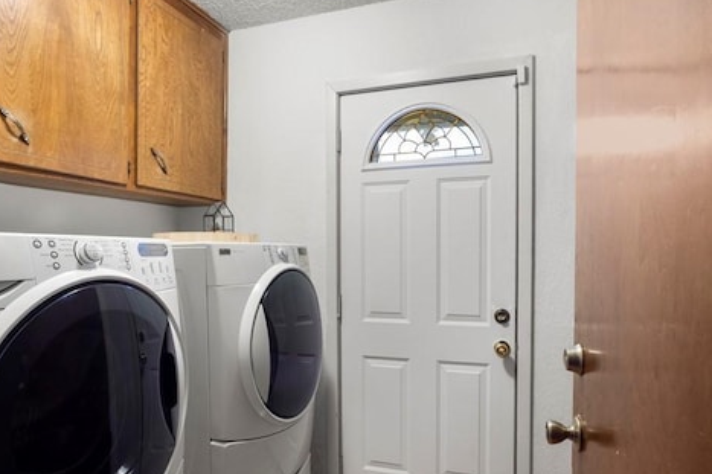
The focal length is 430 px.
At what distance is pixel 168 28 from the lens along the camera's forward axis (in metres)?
1.87

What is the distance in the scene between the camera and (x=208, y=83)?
6.93 feet

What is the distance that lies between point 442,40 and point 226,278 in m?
1.36

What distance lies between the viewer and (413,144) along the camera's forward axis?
1.97m

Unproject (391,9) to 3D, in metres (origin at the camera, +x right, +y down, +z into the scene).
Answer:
(0.16, -1.01, 1.98)

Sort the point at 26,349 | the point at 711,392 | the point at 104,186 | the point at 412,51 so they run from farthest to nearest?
the point at 412,51 > the point at 104,186 > the point at 26,349 > the point at 711,392

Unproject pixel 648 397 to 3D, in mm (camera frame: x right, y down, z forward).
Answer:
(290, 159, 413)

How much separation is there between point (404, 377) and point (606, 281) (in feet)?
4.78

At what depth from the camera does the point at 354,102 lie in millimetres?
2036

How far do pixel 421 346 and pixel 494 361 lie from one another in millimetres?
315

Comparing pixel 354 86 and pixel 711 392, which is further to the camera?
pixel 354 86

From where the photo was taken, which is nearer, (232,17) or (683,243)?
(683,243)

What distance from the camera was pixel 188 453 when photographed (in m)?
1.37

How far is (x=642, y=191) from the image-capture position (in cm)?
45

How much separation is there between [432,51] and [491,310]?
115 centimetres

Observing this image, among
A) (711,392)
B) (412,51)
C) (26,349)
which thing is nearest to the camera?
(711,392)

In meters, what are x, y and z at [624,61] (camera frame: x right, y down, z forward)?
(0.32, -0.21, 0.51)

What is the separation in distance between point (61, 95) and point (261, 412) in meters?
1.20

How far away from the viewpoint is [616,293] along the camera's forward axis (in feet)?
1.74

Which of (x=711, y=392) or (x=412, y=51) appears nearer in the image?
(x=711, y=392)

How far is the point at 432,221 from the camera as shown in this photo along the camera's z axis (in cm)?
189

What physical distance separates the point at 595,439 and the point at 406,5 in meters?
1.89

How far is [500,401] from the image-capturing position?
5.77 ft
